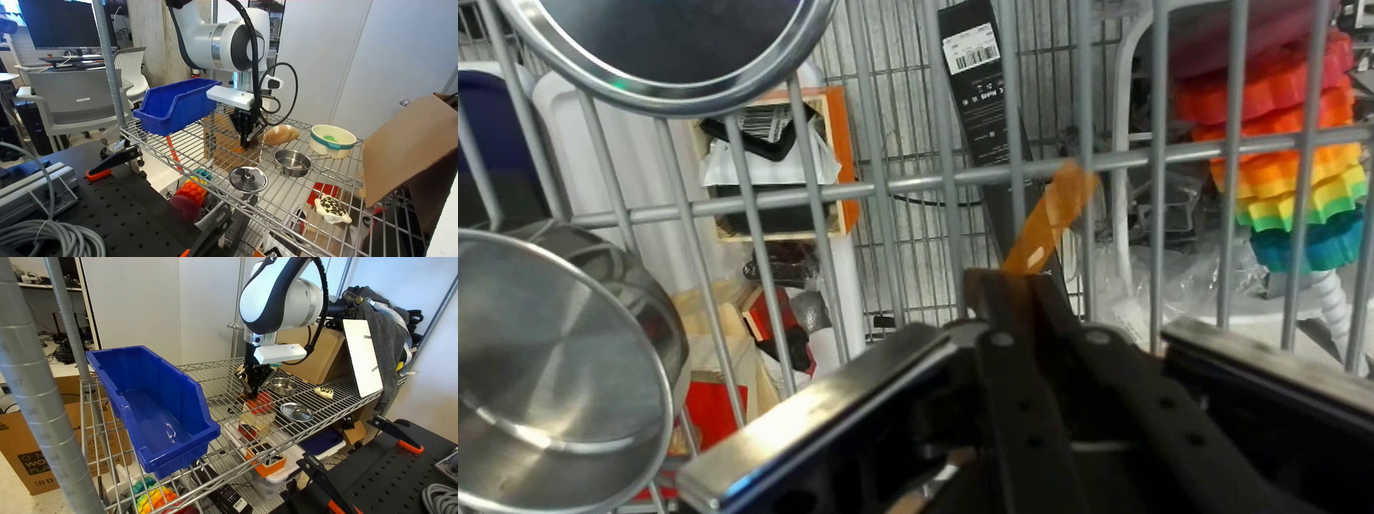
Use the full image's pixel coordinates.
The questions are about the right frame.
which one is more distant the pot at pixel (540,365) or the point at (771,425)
the pot at pixel (540,365)
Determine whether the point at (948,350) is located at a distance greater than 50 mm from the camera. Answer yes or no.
yes
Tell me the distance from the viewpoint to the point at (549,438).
208 mm
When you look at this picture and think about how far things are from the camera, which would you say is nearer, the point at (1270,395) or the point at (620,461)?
the point at (1270,395)
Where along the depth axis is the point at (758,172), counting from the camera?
558 mm
